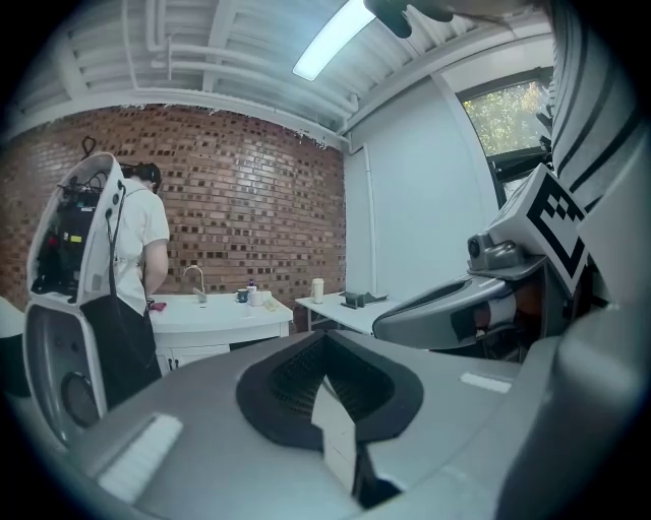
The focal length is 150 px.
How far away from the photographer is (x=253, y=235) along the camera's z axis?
46.12 inches

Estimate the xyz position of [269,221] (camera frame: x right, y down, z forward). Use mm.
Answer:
(-485, -313, 1247)

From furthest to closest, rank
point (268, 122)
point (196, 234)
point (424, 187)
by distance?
1. point (268, 122)
2. point (424, 187)
3. point (196, 234)

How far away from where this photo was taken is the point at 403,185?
1.199 m

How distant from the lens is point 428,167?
3.286 feet

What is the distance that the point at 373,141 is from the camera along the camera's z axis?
1412mm

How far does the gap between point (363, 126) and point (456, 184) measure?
135.0 centimetres

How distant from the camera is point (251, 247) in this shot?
1.162 metres

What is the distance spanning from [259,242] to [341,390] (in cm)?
126.4

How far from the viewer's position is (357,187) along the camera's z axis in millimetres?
1634

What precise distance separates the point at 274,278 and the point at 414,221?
4.157 ft

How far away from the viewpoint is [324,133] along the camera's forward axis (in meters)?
1.568

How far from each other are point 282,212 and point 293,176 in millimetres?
406

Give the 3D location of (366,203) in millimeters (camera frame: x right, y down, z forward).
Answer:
(429, -579, 1537)

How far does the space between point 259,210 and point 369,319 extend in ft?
3.816

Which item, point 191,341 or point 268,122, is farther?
point 268,122

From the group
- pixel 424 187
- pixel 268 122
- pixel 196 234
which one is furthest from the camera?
pixel 268 122

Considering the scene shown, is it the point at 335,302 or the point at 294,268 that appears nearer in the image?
the point at 335,302

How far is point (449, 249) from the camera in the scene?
3.045 feet

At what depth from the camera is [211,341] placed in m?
0.592

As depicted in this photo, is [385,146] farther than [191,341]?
Yes

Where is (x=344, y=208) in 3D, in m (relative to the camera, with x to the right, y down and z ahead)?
(0.219, -0.596, 1.775)

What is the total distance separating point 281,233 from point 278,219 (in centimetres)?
12.0
